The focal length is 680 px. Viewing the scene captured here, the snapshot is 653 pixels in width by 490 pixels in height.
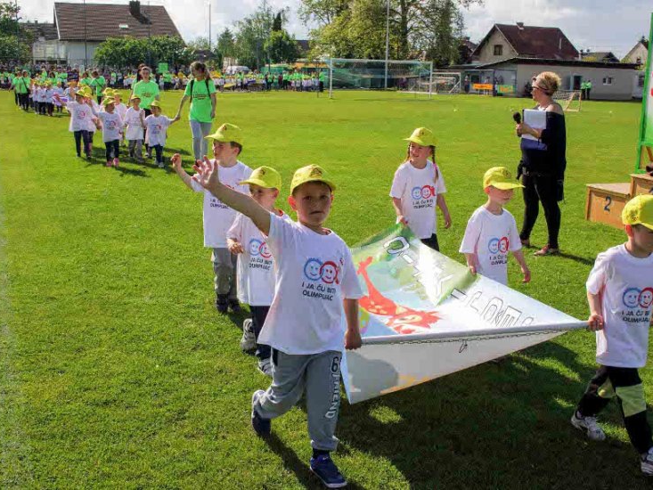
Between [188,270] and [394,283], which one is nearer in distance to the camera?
[394,283]

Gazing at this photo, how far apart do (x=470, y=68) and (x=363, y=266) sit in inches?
2771

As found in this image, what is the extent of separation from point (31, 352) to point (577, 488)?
14.9 ft

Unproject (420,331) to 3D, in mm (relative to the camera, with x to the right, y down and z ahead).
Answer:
(720, 668, 5225)

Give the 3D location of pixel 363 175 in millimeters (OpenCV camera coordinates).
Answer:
(842, -1551, 15278)

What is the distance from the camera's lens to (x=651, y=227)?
409cm

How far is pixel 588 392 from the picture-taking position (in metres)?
4.63

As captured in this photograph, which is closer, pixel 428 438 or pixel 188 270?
pixel 428 438

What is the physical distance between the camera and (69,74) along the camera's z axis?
5166 centimetres

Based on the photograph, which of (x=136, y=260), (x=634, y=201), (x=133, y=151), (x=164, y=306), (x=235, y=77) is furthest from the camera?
(x=235, y=77)

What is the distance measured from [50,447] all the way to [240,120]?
2574 cm

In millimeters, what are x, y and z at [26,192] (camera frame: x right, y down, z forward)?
(-5782, -1004, 13194)

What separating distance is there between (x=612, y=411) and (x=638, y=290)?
51.1 inches

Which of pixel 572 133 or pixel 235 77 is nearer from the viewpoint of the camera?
pixel 572 133

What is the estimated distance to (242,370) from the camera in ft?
18.7

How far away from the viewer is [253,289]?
5470 mm

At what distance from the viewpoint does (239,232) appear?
225 inches

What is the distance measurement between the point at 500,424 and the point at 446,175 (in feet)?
35.8

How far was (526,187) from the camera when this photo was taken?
30.8 ft

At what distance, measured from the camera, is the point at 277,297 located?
4059mm

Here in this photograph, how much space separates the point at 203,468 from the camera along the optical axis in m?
4.34

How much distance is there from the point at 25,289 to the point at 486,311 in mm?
5211

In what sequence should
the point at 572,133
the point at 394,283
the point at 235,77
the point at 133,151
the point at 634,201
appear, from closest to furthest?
1. the point at 634,201
2. the point at 394,283
3. the point at 133,151
4. the point at 572,133
5. the point at 235,77
